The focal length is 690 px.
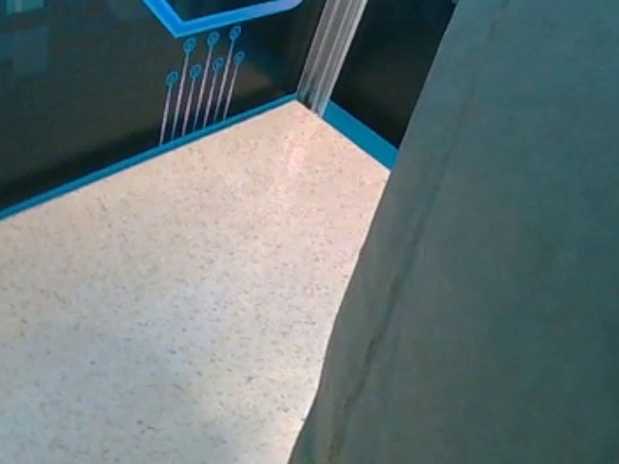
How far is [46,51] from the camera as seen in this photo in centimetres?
62.3

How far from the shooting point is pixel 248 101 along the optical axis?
3.084 feet

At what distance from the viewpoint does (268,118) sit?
93.5 cm

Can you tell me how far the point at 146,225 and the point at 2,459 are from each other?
0.286m

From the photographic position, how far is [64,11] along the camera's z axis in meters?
0.609

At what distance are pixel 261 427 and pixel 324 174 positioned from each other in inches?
15.08

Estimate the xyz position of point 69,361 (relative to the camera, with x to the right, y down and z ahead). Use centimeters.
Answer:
(-20.7, 11.2, 59.1)

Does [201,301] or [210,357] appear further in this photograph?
[201,301]

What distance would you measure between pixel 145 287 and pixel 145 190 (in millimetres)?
140

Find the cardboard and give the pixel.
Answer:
[554, 268]

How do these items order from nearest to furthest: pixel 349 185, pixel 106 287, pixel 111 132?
pixel 106 287 < pixel 111 132 < pixel 349 185

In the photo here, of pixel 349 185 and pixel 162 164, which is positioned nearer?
pixel 162 164

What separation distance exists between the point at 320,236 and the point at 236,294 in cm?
14.4

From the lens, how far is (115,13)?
2.156ft

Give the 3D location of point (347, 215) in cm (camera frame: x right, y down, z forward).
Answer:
(4.7, -2.0, 84.3)

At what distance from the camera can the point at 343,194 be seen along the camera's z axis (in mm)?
870

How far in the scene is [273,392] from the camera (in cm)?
63.1

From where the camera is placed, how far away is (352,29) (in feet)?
3.102
